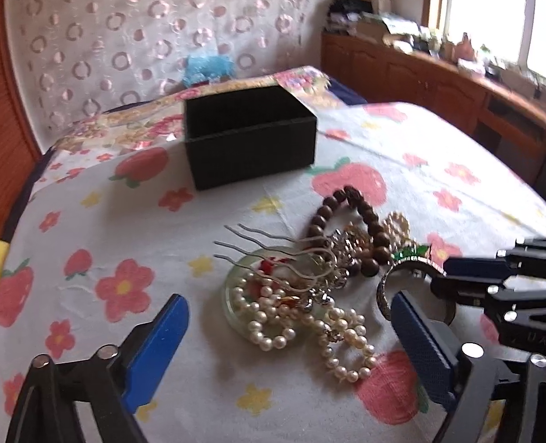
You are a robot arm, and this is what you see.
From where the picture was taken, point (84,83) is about 1.442 metres away.
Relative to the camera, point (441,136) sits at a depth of 0.342 metres.
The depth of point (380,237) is 0.191 metres.
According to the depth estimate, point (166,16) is 1.397 metres from the camera.
